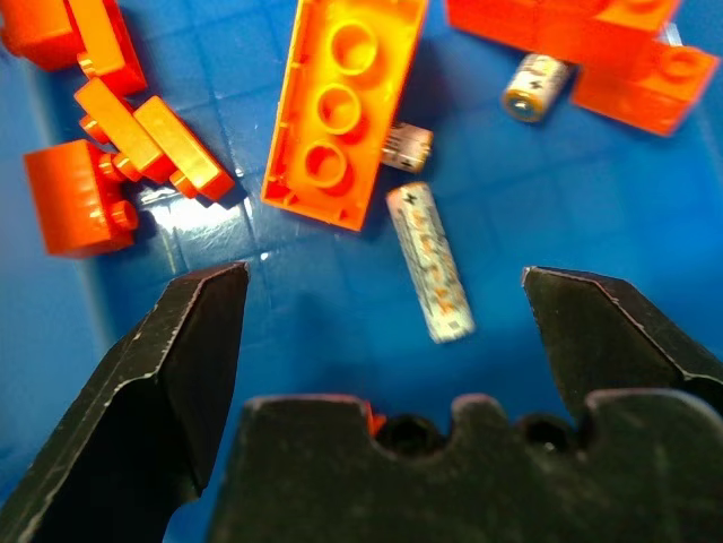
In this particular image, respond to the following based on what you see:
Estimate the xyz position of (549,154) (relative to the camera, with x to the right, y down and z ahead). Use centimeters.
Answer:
(6.2, -3.7, 14.1)

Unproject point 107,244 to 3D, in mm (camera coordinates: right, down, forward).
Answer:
(-69, -7, 123)

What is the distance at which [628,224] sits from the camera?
0.462 feet

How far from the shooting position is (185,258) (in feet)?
0.438

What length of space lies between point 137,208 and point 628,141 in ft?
0.510

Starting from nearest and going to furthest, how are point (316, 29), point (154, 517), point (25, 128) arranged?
1. point (154, 517)
2. point (316, 29)
3. point (25, 128)

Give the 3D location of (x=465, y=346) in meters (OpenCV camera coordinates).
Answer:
(0.034, 0.023, 0.137)

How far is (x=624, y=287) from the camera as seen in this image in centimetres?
7.8

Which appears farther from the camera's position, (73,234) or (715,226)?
(715,226)

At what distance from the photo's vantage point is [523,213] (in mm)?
140

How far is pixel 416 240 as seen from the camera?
0.418 ft

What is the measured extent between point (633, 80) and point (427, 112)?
0.185 feet

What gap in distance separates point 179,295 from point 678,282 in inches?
5.81

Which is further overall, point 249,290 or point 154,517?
point 249,290

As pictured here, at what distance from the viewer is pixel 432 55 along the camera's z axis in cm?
14.1

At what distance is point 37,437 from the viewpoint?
0.413ft

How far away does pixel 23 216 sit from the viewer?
0.428 ft

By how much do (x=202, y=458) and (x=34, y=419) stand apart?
0.089m

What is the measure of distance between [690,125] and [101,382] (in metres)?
0.175

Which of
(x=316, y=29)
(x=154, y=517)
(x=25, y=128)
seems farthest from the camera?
(x=25, y=128)

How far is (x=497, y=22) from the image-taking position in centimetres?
12.6
